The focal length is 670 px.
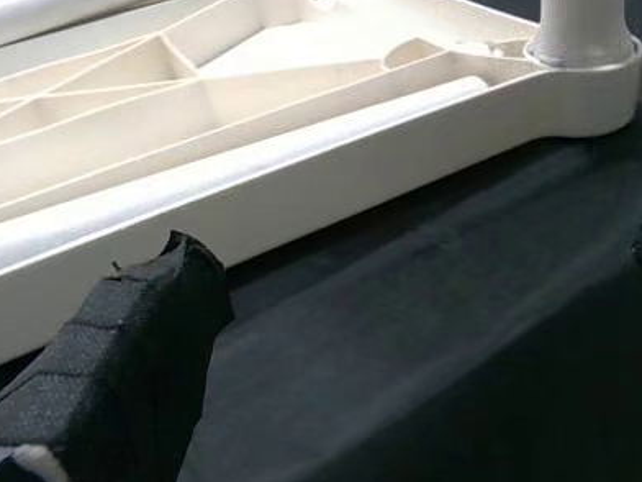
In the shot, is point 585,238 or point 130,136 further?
point 130,136

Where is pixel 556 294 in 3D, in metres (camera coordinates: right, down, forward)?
(0.079, 0.018, 0.219)

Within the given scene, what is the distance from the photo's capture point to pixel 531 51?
301 millimetres

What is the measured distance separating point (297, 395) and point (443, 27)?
0.900 feet

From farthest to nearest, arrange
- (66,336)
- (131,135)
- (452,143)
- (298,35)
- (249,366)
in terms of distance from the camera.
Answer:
(298,35)
(131,135)
(452,143)
(249,366)
(66,336)

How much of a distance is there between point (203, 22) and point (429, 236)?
265 millimetres

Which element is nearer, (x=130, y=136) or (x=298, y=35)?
(x=130, y=136)

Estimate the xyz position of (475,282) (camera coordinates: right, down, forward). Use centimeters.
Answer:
(5.5, 1.5, 23.2)

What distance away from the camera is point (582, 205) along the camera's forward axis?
25.4 centimetres

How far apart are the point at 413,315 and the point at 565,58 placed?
143mm

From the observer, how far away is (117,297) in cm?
8.3

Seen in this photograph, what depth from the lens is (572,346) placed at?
0.708ft

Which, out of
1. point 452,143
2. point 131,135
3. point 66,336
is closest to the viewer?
point 66,336

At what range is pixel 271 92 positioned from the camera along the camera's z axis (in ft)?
1.11

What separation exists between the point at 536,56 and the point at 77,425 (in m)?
0.28

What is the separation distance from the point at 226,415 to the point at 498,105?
165mm

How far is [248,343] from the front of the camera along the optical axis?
23.2cm

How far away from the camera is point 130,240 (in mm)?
244

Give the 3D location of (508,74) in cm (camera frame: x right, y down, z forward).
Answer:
(8.8, -7.9, 30.3)

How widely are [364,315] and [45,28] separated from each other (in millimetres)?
350

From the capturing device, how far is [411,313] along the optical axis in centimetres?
22.7

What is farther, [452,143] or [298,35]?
[298,35]

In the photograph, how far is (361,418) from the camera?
0.20 meters
